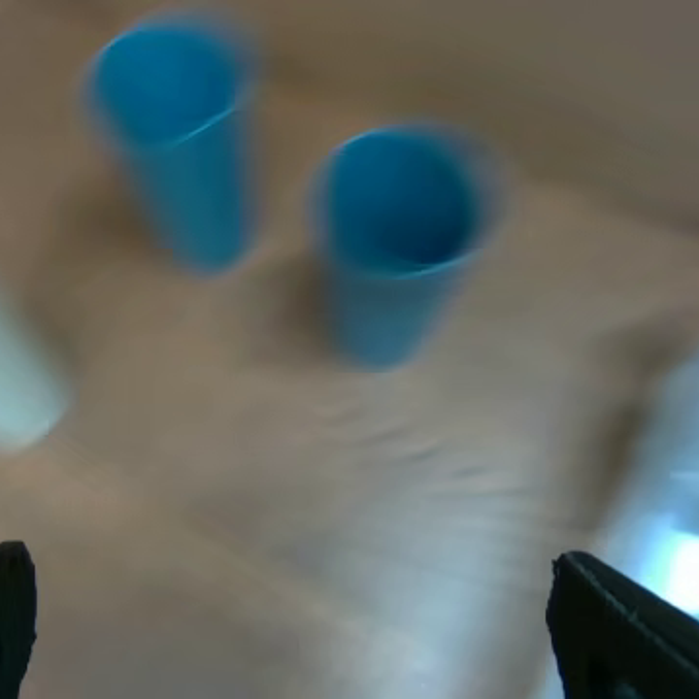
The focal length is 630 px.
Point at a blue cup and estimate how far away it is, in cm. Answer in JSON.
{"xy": [402, 202], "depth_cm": 38.9}
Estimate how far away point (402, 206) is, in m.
0.390
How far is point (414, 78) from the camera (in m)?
0.497
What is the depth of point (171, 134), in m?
0.442
